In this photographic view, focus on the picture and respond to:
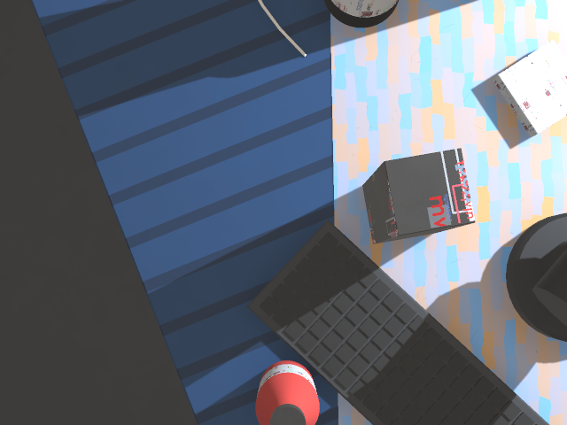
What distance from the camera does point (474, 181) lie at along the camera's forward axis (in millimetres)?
956

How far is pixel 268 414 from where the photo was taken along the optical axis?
2.516 ft

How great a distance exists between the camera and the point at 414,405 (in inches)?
36.46

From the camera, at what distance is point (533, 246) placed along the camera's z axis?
916 mm

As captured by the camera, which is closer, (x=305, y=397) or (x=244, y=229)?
(x=305, y=397)

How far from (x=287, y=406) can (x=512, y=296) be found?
33.4cm

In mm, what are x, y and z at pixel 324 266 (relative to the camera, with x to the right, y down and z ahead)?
(45, 58, 934)

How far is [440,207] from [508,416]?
0.997 feet

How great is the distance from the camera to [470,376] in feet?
3.035

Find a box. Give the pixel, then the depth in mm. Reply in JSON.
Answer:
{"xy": [537, 88], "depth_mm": 937}

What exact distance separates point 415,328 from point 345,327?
0.076 meters

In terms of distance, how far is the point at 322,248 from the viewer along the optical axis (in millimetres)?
938

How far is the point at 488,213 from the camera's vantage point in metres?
0.954

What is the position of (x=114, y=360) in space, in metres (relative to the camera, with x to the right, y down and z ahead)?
(-0.305, 0.268, 1.554)

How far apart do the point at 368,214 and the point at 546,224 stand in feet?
0.623

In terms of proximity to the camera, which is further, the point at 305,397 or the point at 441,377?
the point at 441,377

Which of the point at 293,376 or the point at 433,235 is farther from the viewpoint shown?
the point at 433,235

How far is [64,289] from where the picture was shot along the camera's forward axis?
5.127 ft
